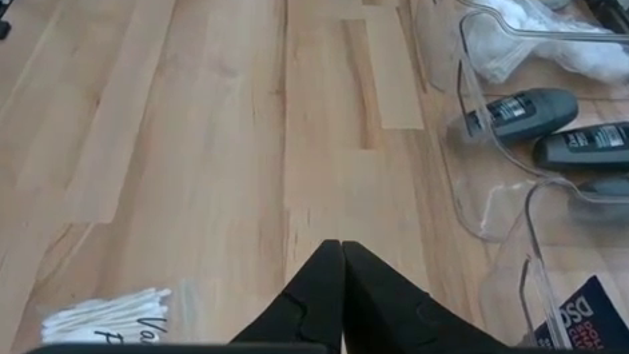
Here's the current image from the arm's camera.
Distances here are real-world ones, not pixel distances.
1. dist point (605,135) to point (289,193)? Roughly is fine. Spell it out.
twenty-eight centimetres
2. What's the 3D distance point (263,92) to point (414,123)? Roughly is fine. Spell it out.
fifteen centimetres
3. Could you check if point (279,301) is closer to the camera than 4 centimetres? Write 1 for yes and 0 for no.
0
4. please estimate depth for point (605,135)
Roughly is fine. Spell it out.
thirty-seven centimetres
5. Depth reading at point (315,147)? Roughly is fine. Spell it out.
forty centimetres
